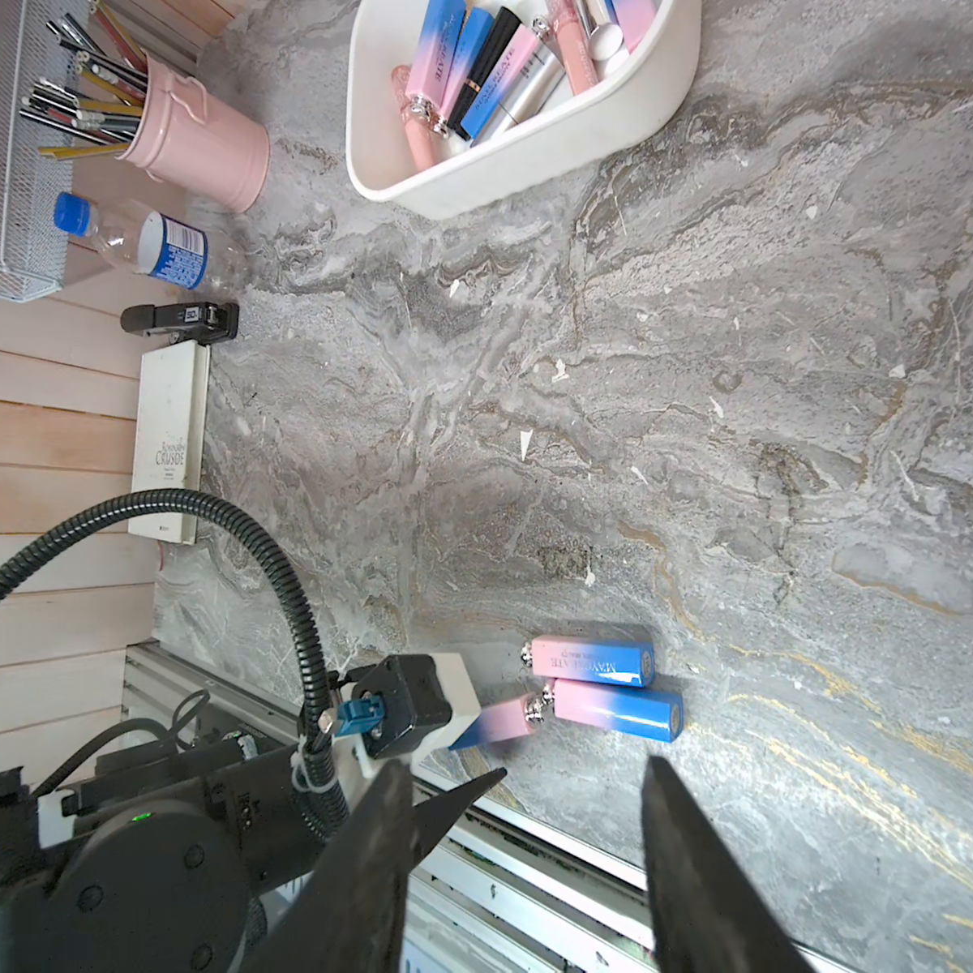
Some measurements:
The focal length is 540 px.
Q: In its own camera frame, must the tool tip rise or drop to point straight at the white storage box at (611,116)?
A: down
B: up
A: B
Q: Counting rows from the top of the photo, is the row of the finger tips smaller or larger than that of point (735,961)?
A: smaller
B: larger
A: A
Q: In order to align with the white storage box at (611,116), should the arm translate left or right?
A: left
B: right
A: B
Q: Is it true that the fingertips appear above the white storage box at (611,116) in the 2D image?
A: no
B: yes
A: A
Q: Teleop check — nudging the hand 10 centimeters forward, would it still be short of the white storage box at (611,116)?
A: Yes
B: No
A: A
